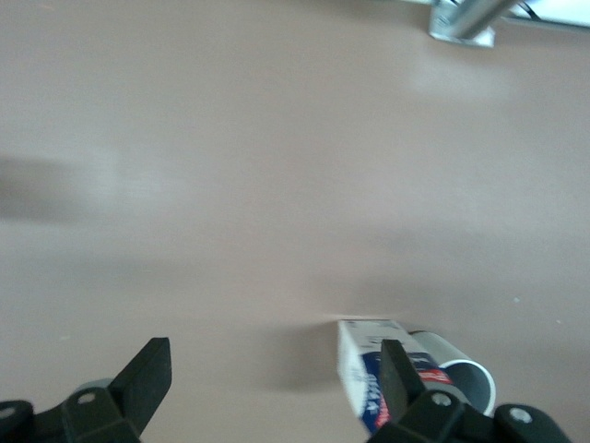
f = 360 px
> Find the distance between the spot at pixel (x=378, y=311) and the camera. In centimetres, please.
Roughly 47.7 cm.
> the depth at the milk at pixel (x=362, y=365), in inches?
The milk at pixel (x=362, y=365) sits about 14.3 in away.
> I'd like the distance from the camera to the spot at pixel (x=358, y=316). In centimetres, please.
It's roughly 47.6 cm from the lens.
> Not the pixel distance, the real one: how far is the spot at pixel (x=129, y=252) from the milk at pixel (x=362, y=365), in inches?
12.3 in or so.
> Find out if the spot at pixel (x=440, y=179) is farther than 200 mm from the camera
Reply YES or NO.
YES.
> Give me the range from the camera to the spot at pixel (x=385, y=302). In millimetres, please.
Depth: 477 mm.
